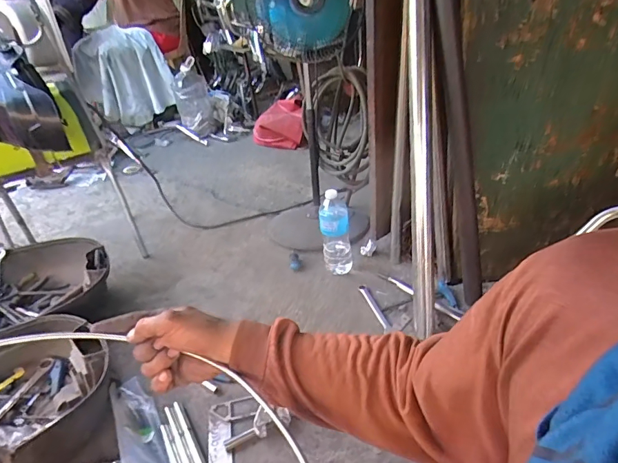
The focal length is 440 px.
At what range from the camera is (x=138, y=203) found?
1.68 meters

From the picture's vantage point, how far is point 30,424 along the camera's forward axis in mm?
911

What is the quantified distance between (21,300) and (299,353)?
108.8cm

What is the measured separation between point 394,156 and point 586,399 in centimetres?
100.5

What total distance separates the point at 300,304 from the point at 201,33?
2.10 metres

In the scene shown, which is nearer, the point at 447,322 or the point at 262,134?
the point at 447,322

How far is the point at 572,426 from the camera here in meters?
0.18

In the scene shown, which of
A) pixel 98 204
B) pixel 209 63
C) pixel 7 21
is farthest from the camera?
pixel 209 63

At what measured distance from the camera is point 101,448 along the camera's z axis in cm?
86.2

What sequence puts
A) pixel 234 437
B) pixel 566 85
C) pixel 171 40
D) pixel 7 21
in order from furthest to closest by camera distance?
1. pixel 171 40
2. pixel 7 21
3. pixel 566 85
4. pixel 234 437

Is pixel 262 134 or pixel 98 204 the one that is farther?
pixel 262 134

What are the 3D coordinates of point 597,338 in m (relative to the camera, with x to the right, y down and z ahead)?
(0.143, 0.053, 0.208)

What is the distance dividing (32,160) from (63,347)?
533mm

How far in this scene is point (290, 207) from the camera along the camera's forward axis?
1655 mm

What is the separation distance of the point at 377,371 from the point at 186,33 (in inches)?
97.30

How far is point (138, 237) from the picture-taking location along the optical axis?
147.2 cm

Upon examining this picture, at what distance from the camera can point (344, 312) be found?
116.2 cm

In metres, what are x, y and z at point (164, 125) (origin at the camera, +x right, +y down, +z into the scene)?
(-0.758, -0.561, 2.355)

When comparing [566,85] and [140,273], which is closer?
[566,85]

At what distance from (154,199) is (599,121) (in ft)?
4.97

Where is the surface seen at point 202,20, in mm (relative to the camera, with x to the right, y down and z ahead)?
(-615, -1226, 2579)

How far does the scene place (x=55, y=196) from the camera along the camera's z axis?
1.86 m

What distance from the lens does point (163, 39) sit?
7.560 feet
